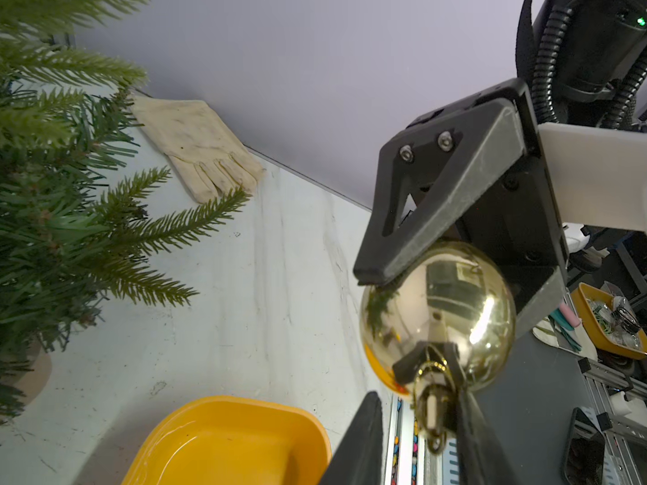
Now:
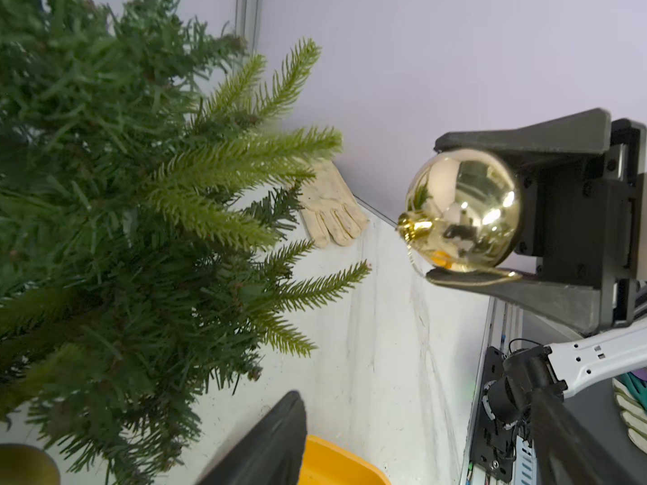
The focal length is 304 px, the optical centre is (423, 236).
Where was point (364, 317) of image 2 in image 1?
[272, 272]
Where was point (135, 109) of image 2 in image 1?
out of view
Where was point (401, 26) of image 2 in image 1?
out of view
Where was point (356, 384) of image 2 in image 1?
[271, 339]
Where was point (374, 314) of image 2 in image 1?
[284, 267]
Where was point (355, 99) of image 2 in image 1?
[223, 22]
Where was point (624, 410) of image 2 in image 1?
hidden
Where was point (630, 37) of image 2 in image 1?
out of view
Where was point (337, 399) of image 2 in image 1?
[250, 358]
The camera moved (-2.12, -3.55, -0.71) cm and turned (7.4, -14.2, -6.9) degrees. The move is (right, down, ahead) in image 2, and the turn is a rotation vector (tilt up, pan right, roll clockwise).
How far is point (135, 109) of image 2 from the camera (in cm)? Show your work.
Match in image 1: out of view, so can't triangulate
Estimated depth ≈ 13.6 cm
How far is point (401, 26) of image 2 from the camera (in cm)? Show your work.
Match in image 1: out of view, so can't triangulate
Estimated depth ≈ 55.6 cm
